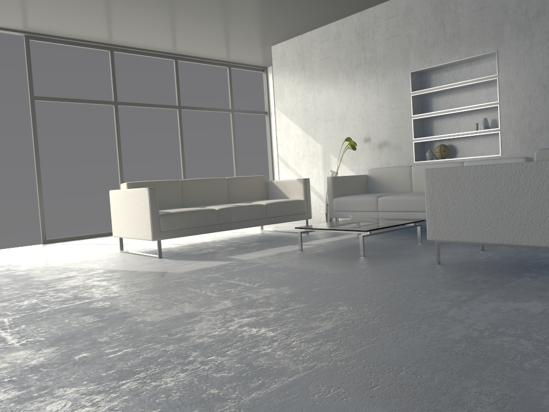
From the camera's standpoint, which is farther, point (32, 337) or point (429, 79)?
point (429, 79)

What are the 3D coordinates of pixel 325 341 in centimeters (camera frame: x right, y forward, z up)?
(18, 167, -48)

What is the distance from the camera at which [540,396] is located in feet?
3.87

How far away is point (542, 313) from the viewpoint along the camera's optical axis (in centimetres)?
184

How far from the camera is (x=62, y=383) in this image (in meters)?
1.44

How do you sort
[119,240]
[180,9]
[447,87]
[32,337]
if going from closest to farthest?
[32,337] < [119,240] < [447,87] < [180,9]

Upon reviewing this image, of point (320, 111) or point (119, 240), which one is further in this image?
point (320, 111)

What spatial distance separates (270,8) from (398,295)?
13.3 ft

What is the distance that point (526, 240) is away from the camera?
247 cm

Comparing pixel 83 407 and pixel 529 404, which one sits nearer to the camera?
pixel 529 404

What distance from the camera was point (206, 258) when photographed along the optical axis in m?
3.76

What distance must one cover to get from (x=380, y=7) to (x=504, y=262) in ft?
11.8

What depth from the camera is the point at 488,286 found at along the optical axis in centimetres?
231

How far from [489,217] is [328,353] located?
4.95 ft

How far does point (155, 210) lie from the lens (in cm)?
390

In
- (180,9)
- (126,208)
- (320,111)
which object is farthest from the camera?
(320,111)

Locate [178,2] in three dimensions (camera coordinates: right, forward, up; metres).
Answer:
(-1.00, 4.97, 2.12)

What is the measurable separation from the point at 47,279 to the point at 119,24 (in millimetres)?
3435

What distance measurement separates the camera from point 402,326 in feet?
5.84

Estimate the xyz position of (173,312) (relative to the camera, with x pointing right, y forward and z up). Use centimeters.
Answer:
(-46, 220, -49)

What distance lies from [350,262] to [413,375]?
1879mm

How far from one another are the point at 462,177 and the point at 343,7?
3.44 meters

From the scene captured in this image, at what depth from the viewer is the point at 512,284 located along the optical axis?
2.32m
